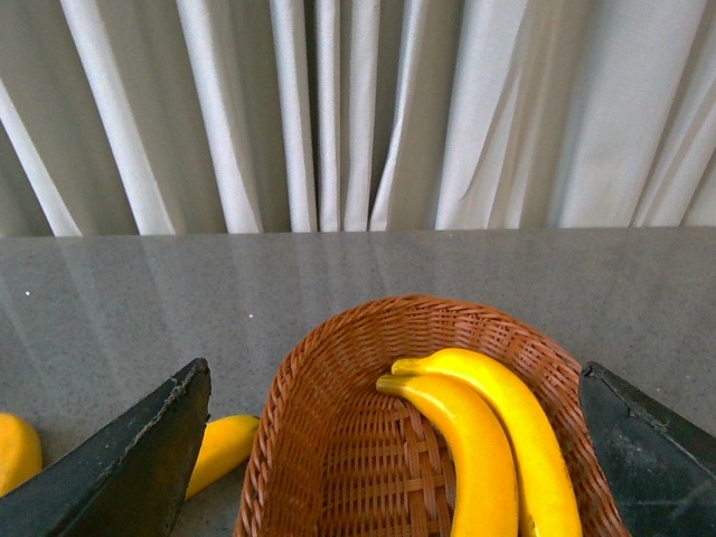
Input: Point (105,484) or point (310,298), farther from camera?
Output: point (310,298)
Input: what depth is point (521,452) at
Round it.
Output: ~12 inches
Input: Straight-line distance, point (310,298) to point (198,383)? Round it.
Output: ~18 inches
